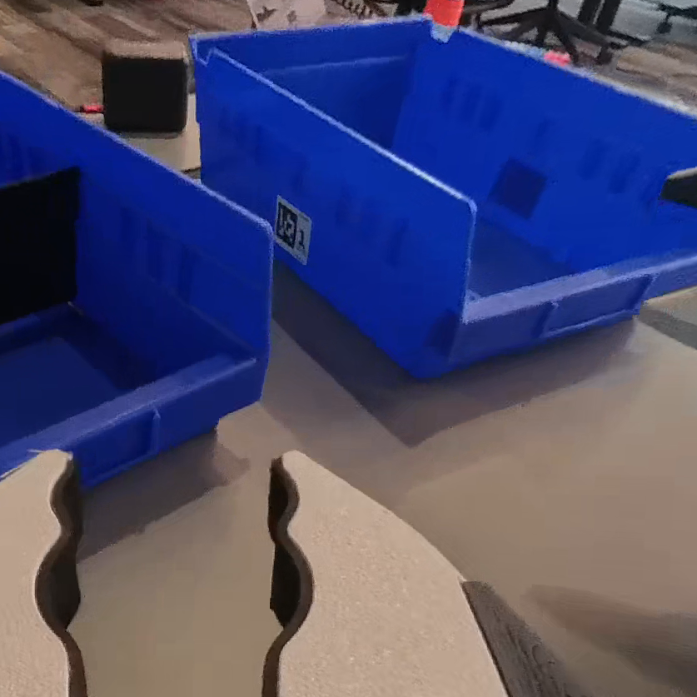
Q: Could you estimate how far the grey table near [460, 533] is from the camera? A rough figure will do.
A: 31 cm
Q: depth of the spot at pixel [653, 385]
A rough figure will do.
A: 44 cm
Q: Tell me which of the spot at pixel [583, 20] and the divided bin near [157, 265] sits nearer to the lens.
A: the divided bin near [157, 265]
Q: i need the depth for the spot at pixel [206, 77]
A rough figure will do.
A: 50 cm
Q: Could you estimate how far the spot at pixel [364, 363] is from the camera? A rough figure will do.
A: 41 cm
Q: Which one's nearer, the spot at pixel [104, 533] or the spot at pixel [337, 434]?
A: the spot at pixel [104, 533]
